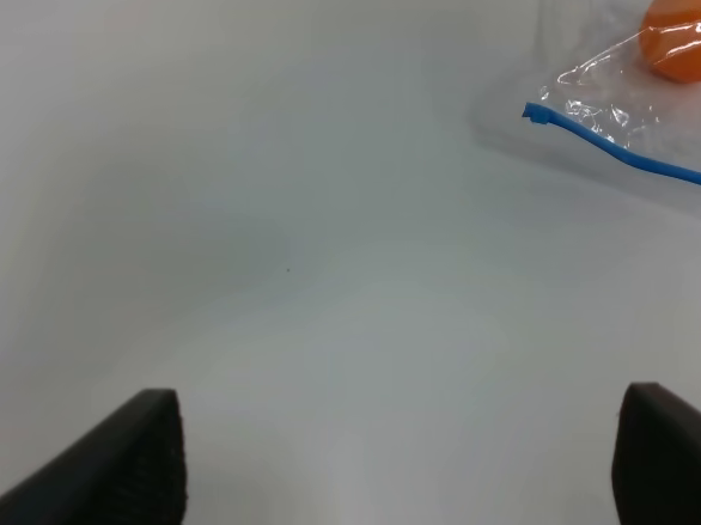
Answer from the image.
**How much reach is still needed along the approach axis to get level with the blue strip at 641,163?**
Approximately 0.282m.

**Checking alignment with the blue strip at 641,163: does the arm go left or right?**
Right.

